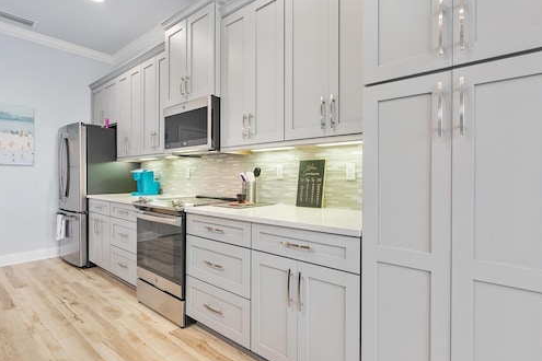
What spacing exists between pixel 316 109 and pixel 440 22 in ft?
2.84

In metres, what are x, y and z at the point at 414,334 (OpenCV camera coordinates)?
(0.57, 0.61, 1.13)

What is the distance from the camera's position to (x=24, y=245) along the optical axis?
12.9 ft

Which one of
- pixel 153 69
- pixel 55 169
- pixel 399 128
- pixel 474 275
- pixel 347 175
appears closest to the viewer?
pixel 474 275

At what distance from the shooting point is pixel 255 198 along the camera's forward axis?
253 centimetres

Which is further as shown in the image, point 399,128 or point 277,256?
point 277,256

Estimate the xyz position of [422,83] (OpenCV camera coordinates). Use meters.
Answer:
(0.59, -0.38, 1.11)

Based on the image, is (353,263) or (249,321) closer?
(353,263)

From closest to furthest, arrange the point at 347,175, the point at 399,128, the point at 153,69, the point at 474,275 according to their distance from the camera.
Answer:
1. the point at 474,275
2. the point at 399,128
3. the point at 347,175
4. the point at 153,69

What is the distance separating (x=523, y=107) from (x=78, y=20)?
4252 mm

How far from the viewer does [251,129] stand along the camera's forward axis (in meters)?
2.24

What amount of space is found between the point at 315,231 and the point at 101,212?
2.89 m

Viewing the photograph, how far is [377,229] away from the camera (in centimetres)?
124

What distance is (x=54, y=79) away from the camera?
4089mm

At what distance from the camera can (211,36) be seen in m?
2.45

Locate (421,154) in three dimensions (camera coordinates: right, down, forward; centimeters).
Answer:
(59, -10, 111)

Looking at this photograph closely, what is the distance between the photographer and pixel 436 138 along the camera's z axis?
1.07 m

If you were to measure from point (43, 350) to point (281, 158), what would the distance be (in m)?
2.02

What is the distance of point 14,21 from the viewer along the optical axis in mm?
3596

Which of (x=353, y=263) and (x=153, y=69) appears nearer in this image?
(x=353, y=263)

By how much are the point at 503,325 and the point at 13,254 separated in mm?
4820

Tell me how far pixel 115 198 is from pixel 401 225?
2981 millimetres

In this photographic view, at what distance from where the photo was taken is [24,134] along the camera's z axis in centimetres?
386
